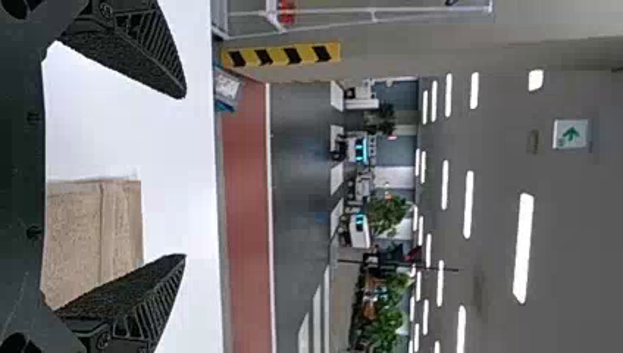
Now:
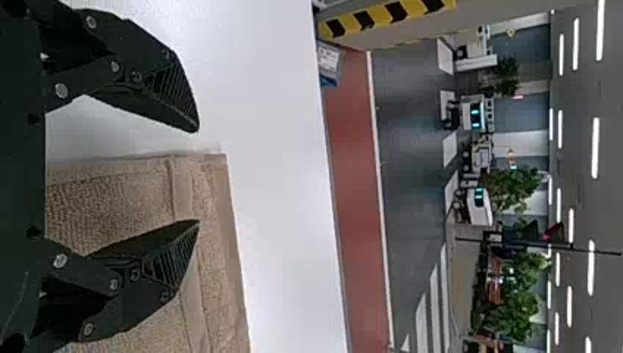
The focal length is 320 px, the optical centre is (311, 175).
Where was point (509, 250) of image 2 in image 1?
[383, 271]
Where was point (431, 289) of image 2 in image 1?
[314, 308]
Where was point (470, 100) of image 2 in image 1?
[356, 136]
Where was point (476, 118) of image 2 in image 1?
[360, 152]
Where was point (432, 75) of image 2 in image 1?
[324, 111]
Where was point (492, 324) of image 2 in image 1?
[367, 338]
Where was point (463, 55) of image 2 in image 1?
[352, 95]
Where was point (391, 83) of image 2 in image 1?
[287, 114]
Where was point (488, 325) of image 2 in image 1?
[363, 340]
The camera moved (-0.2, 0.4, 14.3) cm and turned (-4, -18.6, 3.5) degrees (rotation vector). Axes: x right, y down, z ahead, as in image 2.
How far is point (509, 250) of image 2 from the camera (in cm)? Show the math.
In image 1: (383, 271)
Lens distortion: small
With the camera's turn undone = (383, 271) rotated by (4, 18.6, -3.5) degrees = (509, 250)
Disparity in x = 509 − 509 = 0 px, too small to triangulate
Depth ≈ 1072.3 cm
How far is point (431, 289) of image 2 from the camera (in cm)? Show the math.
In image 1: (314, 308)
Lens distortion: small
With the camera's turn undone = (314, 308) rotated by (4, 18.6, -3.5) degrees = (428, 286)
Disparity in x = 428 − 431 = -3 px, too small to triangulate
Depth ≈ 482.7 cm
